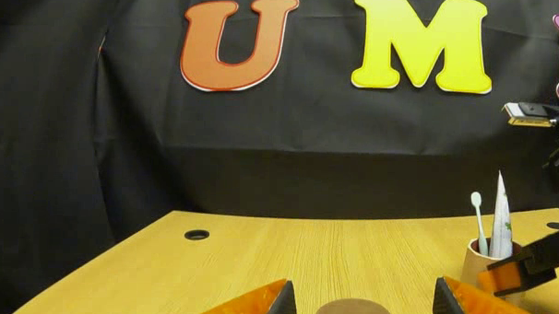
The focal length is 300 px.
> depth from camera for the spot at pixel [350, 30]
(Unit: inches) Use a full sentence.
In camera coordinates, the spot at pixel [350, 30] has a depth of 24.0 in.
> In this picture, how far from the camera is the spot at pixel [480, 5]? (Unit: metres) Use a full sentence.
The camera sees the spot at pixel [480, 5] at a depth of 0.536 m.
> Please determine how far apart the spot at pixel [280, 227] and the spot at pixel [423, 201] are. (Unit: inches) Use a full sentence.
The distance of the spot at pixel [280, 227] from the spot at pixel [423, 201] is about 12.9 in.
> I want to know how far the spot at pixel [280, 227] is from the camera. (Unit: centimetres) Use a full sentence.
Along the camera's viewing axis, the spot at pixel [280, 227] is 58.2 cm out.
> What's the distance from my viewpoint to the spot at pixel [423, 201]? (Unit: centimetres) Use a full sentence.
The camera is separated from the spot at pixel [423, 201] by 60.0 cm.
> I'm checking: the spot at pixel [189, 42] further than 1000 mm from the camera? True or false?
False
